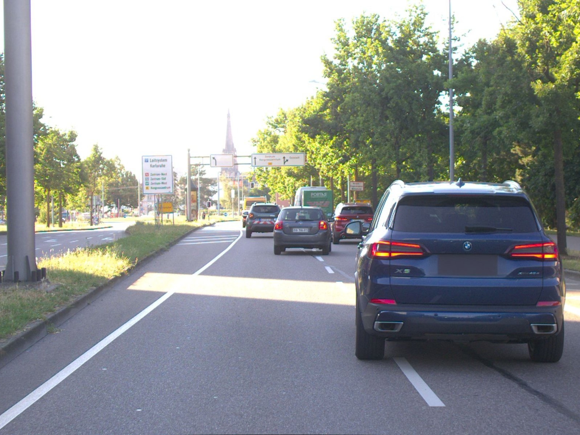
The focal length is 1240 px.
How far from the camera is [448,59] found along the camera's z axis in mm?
50086

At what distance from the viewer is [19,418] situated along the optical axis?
349 inches

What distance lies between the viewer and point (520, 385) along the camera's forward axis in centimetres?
1094

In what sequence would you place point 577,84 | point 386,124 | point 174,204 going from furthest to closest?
point 174,204, point 386,124, point 577,84

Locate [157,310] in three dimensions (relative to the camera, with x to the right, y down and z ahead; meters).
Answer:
(-1.90, 1.32, 17.81)

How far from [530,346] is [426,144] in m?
52.6

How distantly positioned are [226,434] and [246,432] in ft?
0.51

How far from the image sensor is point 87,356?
488 inches

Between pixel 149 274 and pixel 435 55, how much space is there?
1060 inches

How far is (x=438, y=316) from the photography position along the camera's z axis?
10.6 m

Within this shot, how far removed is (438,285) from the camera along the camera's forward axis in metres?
10.5

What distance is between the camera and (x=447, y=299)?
10.6 meters

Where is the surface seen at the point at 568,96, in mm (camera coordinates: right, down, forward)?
(6563, -2819, 29364)

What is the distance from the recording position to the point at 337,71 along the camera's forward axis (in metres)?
71.3

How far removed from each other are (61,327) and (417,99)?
1445 inches

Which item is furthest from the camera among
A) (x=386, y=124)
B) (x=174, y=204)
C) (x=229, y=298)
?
(x=174, y=204)

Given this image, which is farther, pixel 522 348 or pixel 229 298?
pixel 229 298

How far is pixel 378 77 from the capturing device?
59.7 metres

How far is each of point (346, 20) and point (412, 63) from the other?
70.9 ft

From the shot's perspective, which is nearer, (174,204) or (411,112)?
(411,112)

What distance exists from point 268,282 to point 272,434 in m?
16.0

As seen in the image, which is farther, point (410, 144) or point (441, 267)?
point (410, 144)

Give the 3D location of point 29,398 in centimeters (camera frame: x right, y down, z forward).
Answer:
(-204, 141, 973)
